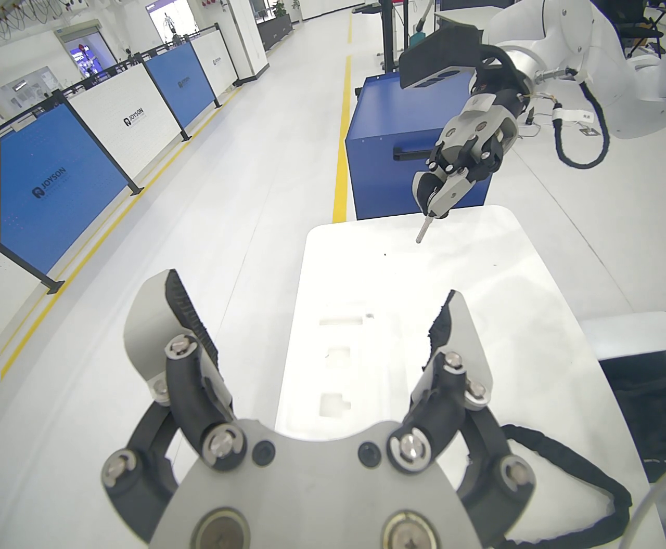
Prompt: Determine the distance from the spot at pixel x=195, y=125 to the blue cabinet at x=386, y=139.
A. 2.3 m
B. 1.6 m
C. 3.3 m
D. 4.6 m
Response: D

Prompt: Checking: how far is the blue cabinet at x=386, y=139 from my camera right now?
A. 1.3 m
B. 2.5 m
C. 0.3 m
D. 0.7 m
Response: D

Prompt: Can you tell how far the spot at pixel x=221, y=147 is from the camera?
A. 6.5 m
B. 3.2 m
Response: B

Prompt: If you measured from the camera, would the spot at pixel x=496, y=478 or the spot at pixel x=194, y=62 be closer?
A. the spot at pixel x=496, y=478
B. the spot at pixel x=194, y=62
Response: A

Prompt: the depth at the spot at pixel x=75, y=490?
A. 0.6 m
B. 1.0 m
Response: B

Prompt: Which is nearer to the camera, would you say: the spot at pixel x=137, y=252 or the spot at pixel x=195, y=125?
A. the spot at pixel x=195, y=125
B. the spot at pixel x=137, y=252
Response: B

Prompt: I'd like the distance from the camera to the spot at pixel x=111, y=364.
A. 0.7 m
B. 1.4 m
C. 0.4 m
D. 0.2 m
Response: B

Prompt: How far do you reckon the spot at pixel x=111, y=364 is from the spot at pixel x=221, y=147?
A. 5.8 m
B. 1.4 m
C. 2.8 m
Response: C

